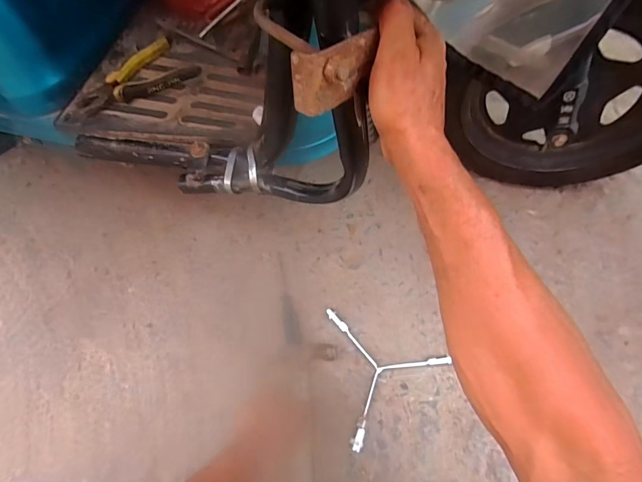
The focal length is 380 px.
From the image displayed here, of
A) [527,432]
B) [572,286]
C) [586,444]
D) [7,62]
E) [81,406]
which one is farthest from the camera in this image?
[572,286]

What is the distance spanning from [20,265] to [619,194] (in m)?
1.287

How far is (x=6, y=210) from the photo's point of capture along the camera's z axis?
0.849 meters

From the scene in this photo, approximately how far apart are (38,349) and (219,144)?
539mm

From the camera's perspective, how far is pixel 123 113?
0.577 meters

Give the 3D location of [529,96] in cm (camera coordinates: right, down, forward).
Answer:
(19.0, -13.1, 34.5)

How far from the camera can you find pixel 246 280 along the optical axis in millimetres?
753

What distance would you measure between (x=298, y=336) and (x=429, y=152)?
0.480m

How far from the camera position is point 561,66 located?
12.63 inches

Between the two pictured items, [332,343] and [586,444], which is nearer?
[586,444]

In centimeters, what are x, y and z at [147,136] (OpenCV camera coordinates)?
(-25.8, -15.4, 56.0)

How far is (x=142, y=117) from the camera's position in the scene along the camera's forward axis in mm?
571

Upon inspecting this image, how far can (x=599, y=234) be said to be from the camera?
781 mm

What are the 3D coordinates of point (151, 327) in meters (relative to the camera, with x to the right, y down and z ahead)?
(-0.324, 0.164, 0.717)

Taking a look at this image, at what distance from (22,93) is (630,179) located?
1.181 m

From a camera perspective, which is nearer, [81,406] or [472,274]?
[472,274]

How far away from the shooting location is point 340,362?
2.188 feet

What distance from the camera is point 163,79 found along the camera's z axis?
22.74 inches

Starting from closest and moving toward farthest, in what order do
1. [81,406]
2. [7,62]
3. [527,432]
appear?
1. [527,432]
2. [7,62]
3. [81,406]

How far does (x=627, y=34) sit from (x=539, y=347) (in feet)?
1.976

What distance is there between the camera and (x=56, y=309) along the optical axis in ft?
2.428

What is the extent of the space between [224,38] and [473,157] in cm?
53.9

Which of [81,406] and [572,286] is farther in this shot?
[572,286]
